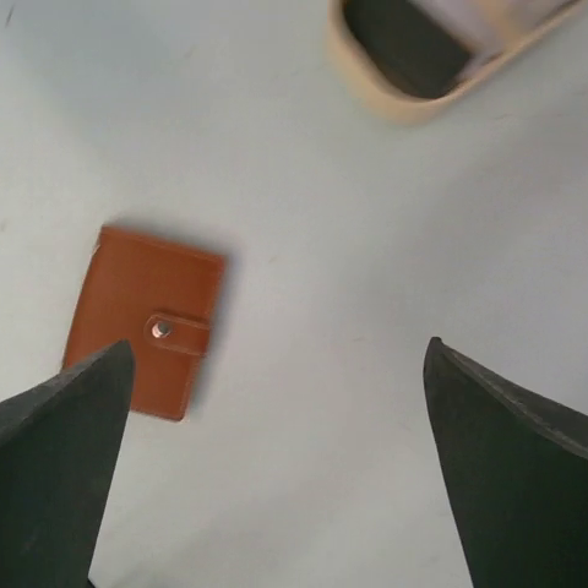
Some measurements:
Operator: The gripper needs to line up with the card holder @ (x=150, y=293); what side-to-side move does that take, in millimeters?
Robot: My estimate is 78 millimeters left.
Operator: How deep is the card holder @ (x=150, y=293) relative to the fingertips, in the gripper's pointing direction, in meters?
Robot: About 0.119 meters along the axis.
